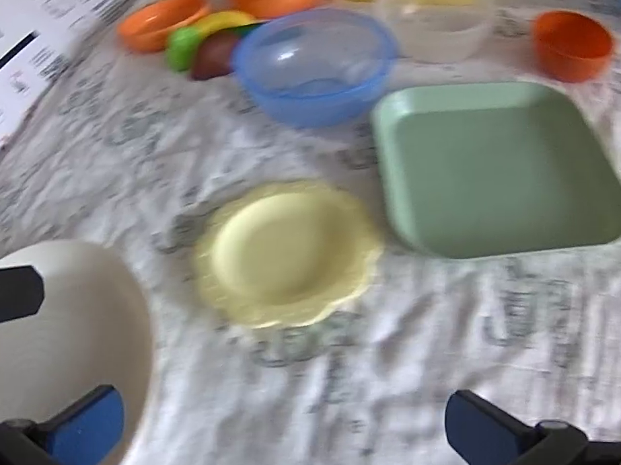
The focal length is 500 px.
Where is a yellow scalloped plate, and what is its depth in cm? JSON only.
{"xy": [291, 253], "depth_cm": 26.5}
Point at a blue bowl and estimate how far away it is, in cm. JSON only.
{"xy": [311, 58], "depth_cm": 35.1}
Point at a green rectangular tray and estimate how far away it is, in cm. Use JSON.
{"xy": [500, 166], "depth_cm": 27.4}
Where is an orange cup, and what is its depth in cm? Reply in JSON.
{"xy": [570, 45], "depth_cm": 30.9}
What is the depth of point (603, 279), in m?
0.220
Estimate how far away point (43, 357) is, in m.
0.257
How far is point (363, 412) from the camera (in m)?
0.210
